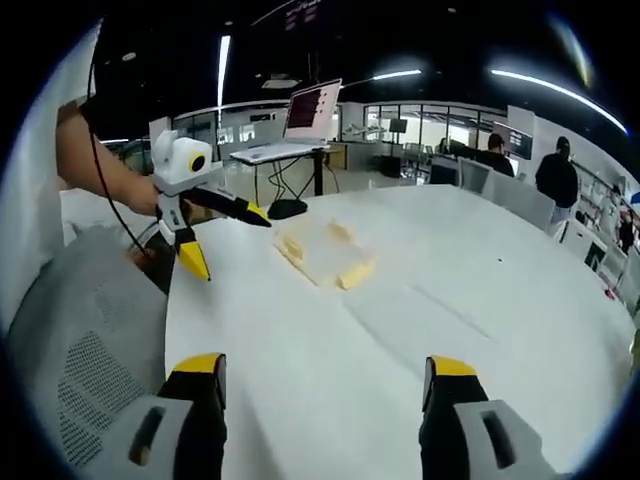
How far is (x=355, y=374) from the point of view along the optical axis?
0.178 m

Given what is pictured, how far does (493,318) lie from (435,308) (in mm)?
98

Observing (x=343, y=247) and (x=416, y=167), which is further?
(x=416, y=167)

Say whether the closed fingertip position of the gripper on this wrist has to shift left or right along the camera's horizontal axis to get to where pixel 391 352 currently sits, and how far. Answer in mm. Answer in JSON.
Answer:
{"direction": "right", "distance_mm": 62}

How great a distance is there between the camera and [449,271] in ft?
1.009

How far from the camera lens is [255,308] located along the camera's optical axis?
0.828ft

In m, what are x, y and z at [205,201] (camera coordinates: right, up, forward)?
(-0.174, 0.083, 0.275)

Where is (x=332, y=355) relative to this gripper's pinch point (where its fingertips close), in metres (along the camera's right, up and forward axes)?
(0.000, -0.045, 0.070)

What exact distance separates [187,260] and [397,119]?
4.939m

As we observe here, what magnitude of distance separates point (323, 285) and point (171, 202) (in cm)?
23.6

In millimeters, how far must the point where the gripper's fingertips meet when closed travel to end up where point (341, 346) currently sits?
89

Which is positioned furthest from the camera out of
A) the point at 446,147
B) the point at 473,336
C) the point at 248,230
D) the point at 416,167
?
the point at 416,167

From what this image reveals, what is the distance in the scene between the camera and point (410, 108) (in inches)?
162.31

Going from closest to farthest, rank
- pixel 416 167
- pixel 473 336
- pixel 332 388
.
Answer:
pixel 332 388
pixel 473 336
pixel 416 167

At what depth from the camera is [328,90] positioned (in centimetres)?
53.5

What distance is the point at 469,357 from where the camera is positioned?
0.174 metres

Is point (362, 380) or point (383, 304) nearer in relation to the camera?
point (362, 380)

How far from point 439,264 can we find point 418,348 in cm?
18.3

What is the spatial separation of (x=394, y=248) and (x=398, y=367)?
23.5 centimetres

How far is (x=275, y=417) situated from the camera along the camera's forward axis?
0.140 metres

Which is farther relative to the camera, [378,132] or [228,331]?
[378,132]

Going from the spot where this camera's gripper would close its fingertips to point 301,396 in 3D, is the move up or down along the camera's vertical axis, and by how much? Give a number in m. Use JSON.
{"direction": "down", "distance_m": 0.071}

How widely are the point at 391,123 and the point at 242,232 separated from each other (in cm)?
474.4

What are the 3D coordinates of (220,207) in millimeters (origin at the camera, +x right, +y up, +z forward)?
(-153, 74, 287)

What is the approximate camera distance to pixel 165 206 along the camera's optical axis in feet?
0.678

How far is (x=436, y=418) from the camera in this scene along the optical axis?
0.175 feet

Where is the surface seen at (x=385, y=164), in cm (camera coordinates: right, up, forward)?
(141.6, 204.5, 421.5)
